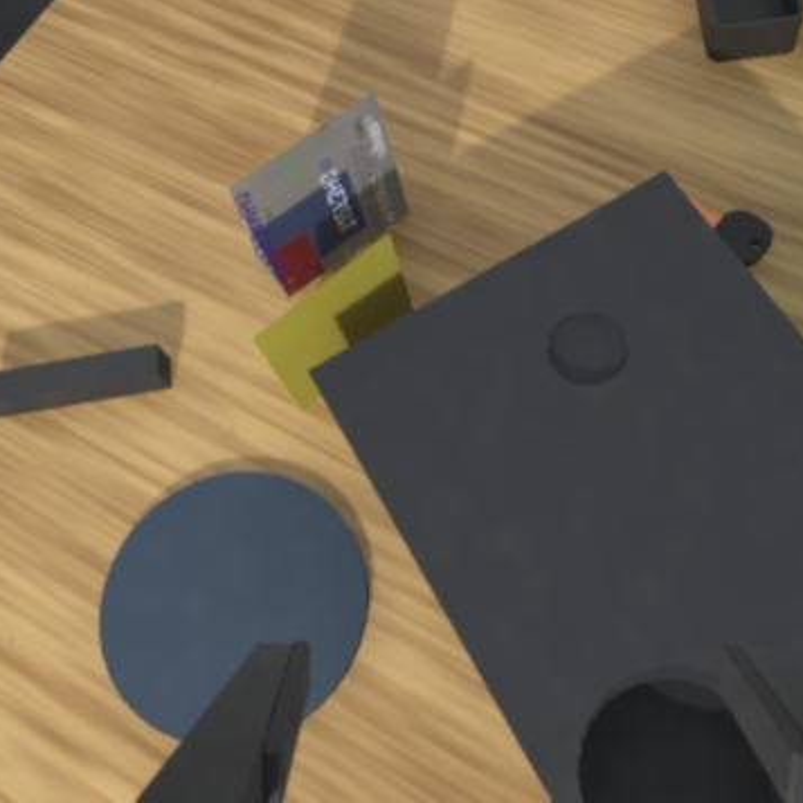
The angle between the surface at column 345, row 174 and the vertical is 0°.
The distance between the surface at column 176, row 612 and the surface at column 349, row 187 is 160 mm.
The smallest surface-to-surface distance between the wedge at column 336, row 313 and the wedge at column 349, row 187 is 29 mm.
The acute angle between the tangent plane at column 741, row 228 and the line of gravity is 89°.
